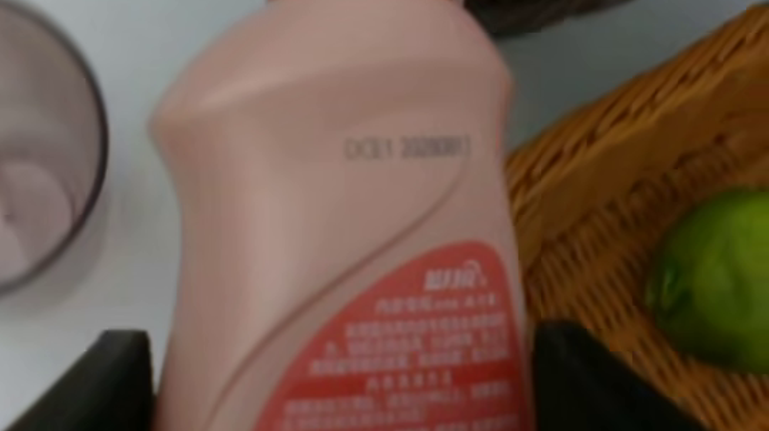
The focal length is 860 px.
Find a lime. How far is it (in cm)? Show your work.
Pixel: (712, 282)
Edges: (706, 201), (706, 362)
Apparent span = 362 − 201 = 161 px
Physical span ≈ 5.4 cm
Depth = focal length × physical span / apparent span = 860 × 5.4 / 161 = 28.8 cm
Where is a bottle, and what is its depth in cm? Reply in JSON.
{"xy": [342, 233], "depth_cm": 9.7}
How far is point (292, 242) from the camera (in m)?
0.096
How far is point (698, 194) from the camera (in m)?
0.334
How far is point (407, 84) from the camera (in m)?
0.101
